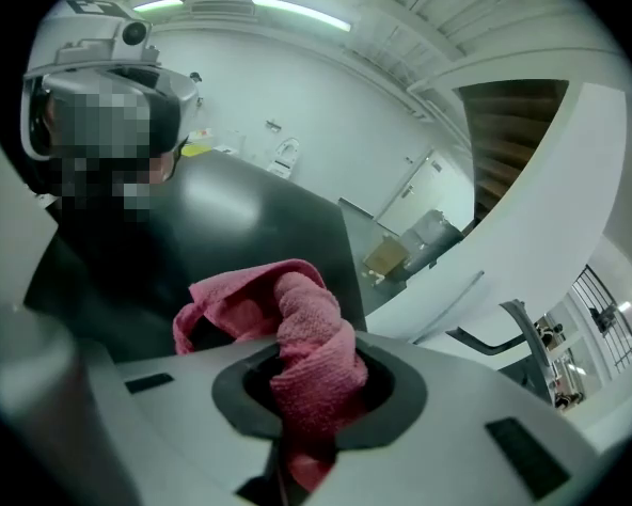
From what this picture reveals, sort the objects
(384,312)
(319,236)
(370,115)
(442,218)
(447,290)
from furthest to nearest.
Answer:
(370,115)
(442,218)
(384,312)
(447,290)
(319,236)

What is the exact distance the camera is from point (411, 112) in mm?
2089

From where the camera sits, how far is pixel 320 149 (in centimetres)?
277.2

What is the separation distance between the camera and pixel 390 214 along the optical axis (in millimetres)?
3474

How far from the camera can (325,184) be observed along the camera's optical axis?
3.192m

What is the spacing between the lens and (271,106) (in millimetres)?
2280

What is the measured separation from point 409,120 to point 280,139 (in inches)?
97.19

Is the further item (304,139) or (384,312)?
(304,139)

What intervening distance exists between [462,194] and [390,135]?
2.260m

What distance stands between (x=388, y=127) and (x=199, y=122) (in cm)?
378.3

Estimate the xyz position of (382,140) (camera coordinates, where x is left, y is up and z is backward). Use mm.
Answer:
(-1246, 2125, -2538)

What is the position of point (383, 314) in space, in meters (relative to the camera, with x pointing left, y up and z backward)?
(-0.494, -0.451, -1.086)

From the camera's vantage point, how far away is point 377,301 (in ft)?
5.705

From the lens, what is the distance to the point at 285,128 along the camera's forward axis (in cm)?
254.4

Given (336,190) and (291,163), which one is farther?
(336,190)

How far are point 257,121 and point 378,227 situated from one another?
3.327 metres

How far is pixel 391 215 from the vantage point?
349.1 cm

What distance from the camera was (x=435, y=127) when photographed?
2.191 metres

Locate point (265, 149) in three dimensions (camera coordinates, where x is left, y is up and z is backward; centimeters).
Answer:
(101.0, 203.2, -280.3)

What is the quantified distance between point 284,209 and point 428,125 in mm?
3755

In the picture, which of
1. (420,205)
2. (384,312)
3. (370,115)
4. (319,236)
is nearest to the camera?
(319,236)

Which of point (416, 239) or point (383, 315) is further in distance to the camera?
point (416, 239)

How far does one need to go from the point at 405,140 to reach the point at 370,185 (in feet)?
3.705
